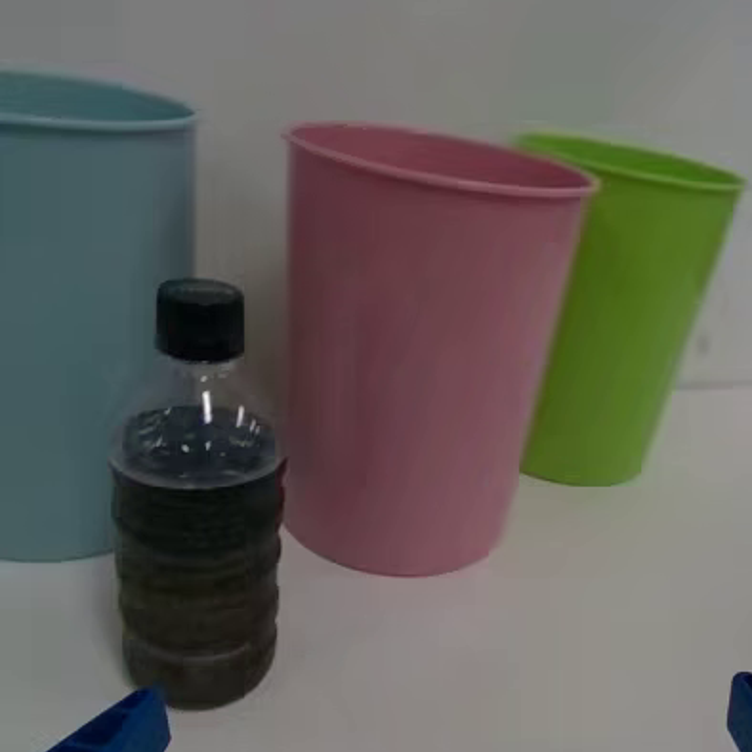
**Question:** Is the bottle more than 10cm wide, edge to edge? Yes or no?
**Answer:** no

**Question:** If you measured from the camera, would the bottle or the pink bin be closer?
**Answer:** the bottle

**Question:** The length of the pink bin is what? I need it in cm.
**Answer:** 26.9cm

